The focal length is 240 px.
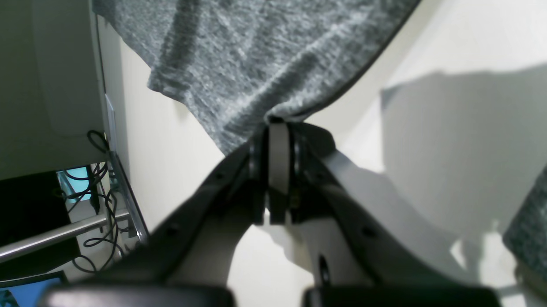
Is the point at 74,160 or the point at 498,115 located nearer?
the point at 498,115

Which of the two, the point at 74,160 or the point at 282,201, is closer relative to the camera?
the point at 282,201

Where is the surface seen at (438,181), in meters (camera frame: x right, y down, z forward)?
(0.057, 0.010, 0.081)

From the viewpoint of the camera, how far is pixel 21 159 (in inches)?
22.33

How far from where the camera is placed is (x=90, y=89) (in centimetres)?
58.9

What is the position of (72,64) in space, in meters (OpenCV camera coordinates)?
(-0.450, -0.200, 0.538)

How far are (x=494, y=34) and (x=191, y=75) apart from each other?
0.657ft

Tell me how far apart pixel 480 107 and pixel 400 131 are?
0.024m

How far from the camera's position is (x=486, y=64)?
6.6cm

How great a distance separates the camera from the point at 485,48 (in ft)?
0.216

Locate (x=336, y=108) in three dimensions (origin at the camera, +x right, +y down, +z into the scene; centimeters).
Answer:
(2.7, -1.9, 10.4)

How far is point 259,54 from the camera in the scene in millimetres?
139

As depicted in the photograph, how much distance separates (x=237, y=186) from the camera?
8.4 centimetres

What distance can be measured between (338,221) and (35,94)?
72.1 centimetres

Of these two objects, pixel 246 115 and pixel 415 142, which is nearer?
pixel 415 142

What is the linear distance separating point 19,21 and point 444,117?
0.692 meters

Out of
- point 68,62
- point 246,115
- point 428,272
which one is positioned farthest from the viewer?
point 68,62

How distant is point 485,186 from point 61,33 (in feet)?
2.339

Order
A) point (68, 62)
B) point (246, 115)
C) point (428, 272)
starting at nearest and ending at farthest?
point (428, 272) < point (246, 115) < point (68, 62)

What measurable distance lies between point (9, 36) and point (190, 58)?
51.5cm

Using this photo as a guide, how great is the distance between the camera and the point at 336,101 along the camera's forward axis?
104mm

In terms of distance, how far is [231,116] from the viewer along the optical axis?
0.168 meters

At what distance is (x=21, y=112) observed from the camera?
20.56 inches
